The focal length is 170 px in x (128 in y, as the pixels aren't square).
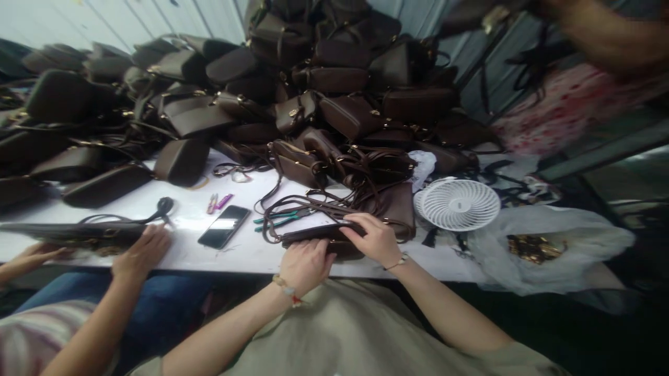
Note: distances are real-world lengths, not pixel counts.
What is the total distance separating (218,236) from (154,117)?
24.93 inches

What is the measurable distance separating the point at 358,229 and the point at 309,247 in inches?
4.22

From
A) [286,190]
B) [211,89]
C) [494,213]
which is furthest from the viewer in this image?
[211,89]

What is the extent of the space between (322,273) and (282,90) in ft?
3.116

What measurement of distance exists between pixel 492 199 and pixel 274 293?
20.12 inches

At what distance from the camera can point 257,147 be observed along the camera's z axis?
660 millimetres

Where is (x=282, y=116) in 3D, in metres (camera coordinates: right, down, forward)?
(-0.163, -0.357, 0.613)

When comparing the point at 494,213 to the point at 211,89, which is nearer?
the point at 494,213

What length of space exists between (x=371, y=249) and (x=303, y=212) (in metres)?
0.271

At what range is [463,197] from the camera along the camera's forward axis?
15.01 inches

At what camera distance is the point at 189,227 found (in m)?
0.500

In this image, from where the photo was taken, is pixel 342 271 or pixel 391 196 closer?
pixel 342 271

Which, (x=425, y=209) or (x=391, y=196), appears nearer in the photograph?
(x=425, y=209)

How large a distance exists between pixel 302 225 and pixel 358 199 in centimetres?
20.1

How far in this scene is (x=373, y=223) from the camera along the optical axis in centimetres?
31.0

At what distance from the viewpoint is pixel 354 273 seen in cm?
43.4

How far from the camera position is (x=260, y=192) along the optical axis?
58.7 centimetres

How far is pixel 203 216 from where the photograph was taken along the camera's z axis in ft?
1.719

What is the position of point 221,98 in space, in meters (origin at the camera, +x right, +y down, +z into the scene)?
(-0.377, -0.428, 0.595)

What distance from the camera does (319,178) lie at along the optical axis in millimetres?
530

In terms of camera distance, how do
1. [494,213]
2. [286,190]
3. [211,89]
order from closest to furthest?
[494,213], [286,190], [211,89]

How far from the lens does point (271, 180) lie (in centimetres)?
63.0

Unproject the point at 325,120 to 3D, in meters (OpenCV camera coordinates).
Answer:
(-0.005, -0.325, 0.598)
